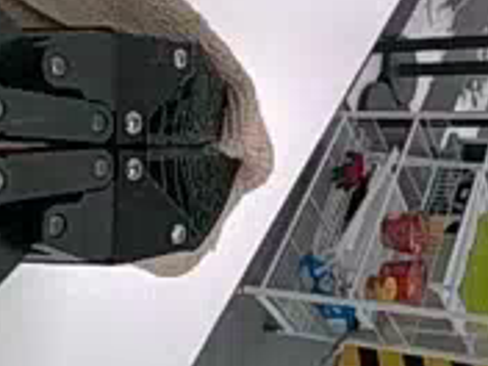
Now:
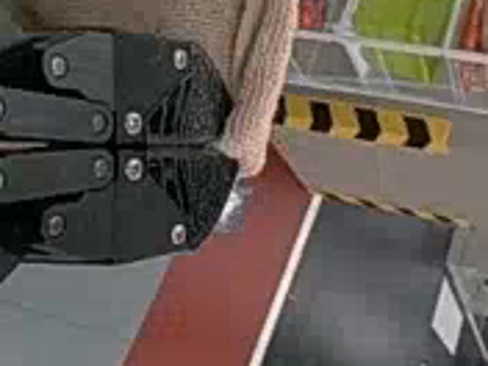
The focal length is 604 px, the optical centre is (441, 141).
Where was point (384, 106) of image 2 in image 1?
[480, 361]
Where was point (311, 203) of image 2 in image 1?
out of view
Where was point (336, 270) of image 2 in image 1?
out of view
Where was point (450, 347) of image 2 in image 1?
out of view
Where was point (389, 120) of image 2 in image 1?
out of view
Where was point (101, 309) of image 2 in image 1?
out of view
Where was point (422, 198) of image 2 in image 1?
out of view
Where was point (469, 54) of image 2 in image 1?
out of view
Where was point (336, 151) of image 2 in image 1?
out of view
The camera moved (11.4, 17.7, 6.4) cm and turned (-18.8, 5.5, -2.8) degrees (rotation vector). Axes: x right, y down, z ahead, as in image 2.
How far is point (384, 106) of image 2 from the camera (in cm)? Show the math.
Same point in image 1: (480, 361)
Lens distortion: small
With the camera's turn undone = (480, 361) rotated by (18.8, -5.5, 2.8) degrees = (415, 154)
Disparity in y = 154 − 106 = 48 px
Pixels from centre = 154 − 141 = 13 px
Depth = (focal length × move down − pixels from centre × move ahead) ÷ disparity = (604 × 17.7 − 13 × 6.4) ÷ 48 = (10690.8 − 83.2) ÷ 48 = 10607.6 ÷ 48 = 221.0 cm
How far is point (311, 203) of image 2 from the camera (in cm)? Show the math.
Same point in image 1: out of view, so can't triangulate
Estimated depth ≈ 303.4 cm
